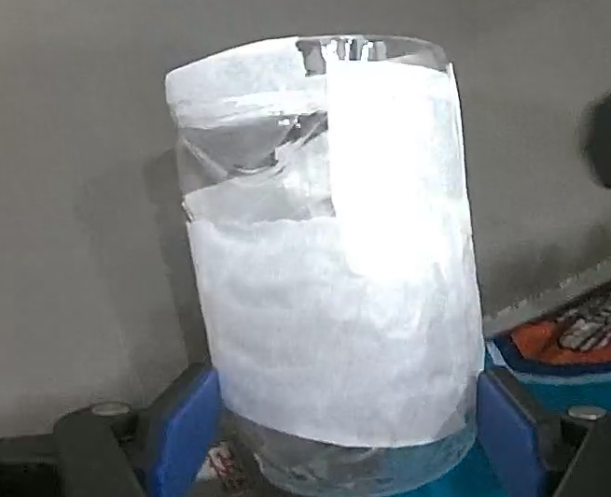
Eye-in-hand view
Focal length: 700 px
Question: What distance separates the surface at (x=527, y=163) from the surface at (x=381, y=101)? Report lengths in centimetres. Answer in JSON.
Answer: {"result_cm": 11.4}

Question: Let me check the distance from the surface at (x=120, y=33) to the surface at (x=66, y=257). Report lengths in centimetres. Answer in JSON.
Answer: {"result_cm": 7.6}

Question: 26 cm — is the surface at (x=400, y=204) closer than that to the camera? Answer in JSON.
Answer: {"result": true}

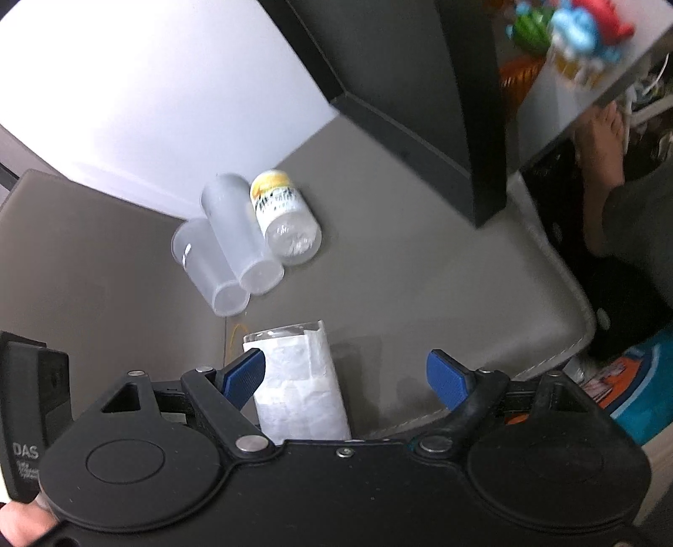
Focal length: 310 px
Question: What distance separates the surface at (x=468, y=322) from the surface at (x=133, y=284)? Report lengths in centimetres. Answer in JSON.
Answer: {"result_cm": 40.2}

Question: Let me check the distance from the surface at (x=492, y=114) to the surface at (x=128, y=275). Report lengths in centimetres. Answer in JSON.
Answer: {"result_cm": 44.2}

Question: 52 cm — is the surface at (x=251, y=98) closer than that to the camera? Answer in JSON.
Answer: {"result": true}

